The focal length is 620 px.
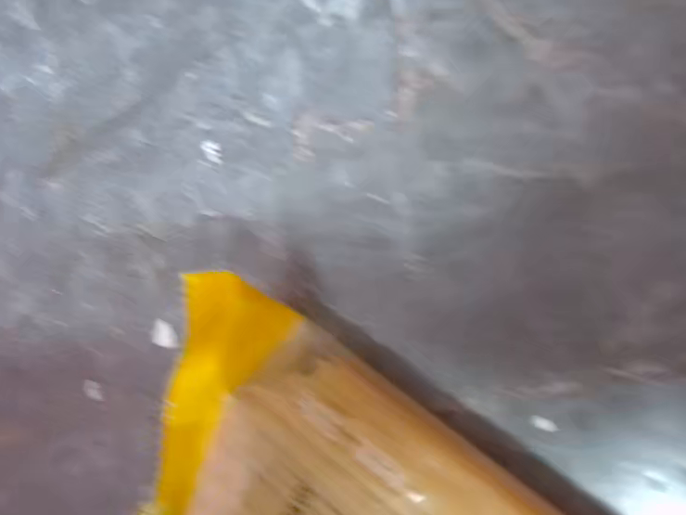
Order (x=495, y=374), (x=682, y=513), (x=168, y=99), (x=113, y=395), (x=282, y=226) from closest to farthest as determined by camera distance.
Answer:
(x=682, y=513) < (x=495, y=374) < (x=282, y=226) < (x=168, y=99) < (x=113, y=395)

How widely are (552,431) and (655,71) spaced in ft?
0.23

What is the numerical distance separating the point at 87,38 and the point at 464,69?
0.429 ft

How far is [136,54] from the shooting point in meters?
0.20

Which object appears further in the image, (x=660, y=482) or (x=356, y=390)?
(x=356, y=390)

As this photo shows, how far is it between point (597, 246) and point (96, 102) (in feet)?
0.53

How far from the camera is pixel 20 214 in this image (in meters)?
0.25

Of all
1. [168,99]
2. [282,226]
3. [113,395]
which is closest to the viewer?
[282,226]

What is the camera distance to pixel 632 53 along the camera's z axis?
0.368ft

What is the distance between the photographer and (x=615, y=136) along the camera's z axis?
0.378 ft

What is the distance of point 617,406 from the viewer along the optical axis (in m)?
0.12

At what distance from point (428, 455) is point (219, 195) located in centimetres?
9.2

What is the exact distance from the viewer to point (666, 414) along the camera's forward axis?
112mm

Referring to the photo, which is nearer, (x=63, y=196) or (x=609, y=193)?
(x=609, y=193)

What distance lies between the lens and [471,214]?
13.5cm

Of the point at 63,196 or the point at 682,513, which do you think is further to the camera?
the point at 63,196

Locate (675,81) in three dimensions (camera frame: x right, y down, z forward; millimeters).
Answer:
(60, -29, 108)

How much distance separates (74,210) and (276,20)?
4.11 inches

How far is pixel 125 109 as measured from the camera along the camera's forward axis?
20.4cm

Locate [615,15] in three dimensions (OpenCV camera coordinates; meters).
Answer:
(0.051, -0.041, 0.114)

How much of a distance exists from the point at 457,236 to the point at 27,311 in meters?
0.19

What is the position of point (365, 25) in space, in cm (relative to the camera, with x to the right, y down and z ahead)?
(0.6, -4.8, 14.8)

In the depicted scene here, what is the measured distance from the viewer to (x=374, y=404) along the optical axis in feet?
0.47
